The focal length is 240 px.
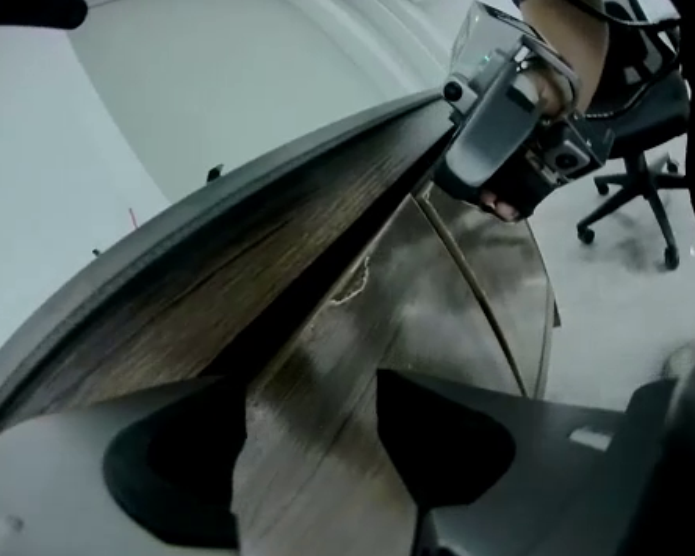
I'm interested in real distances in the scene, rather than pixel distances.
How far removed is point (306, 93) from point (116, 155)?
38.78 inches

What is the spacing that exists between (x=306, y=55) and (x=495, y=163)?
1645 mm

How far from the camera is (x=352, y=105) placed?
3.976 ft

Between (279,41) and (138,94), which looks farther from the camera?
(279,41)

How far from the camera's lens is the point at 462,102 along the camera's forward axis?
0.168 meters

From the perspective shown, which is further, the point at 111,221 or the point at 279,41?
the point at 279,41

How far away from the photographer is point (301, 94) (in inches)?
39.81

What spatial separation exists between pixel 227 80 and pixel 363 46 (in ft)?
3.508

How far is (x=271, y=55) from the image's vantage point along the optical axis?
37.17 inches

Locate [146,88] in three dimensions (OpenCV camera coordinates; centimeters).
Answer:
(-79.2, -76.3, 57.8)

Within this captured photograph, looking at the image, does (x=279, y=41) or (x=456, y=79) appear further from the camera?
(x=279, y=41)

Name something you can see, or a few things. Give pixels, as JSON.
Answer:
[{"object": "wood-grain cabinet door", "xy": [316, 472]}, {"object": "darker wood band", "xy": [208, 285]}]

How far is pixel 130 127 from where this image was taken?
1.803 feet

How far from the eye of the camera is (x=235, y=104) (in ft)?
2.623

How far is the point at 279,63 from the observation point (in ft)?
3.167

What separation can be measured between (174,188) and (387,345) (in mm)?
849

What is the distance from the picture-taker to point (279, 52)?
38.55 inches

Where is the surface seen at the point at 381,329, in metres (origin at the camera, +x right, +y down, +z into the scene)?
(0.021, 0.032, 0.145)
